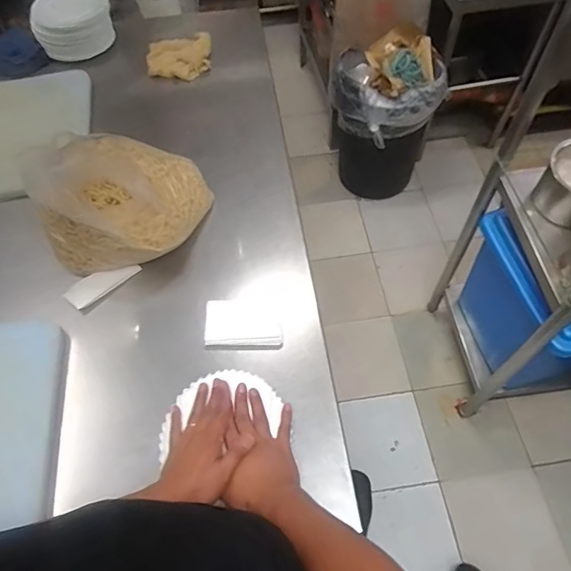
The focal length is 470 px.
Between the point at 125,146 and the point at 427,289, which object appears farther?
the point at 427,289

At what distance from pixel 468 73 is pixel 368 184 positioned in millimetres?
598

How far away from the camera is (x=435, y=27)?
1777 millimetres

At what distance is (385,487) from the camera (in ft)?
4.83

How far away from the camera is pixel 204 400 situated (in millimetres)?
732

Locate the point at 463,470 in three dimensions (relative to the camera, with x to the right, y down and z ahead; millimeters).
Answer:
(567, 591, 1490)

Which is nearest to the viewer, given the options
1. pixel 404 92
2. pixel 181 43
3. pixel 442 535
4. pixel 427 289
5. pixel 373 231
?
pixel 181 43

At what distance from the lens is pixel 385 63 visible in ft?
5.54

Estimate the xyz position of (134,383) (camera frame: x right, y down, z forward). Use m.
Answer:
(-0.270, 0.174, 0.845)

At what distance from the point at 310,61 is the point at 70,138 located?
78.93 inches

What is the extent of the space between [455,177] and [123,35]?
1.46 metres

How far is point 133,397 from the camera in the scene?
837 mm

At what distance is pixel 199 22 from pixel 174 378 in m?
1.11

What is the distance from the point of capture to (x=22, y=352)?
763 mm

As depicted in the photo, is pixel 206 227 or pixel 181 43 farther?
pixel 181 43

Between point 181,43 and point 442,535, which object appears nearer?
point 181,43

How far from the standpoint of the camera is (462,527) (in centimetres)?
140.7

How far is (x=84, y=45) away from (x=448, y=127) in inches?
68.21

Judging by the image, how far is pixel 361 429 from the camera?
1548 millimetres

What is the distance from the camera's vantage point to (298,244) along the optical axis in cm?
95.3

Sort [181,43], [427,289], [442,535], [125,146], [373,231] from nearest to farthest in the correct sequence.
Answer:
[125,146]
[181,43]
[442,535]
[427,289]
[373,231]

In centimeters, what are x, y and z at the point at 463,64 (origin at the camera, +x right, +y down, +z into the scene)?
(72.3, -89.8, 192.7)

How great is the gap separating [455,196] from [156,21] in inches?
54.67
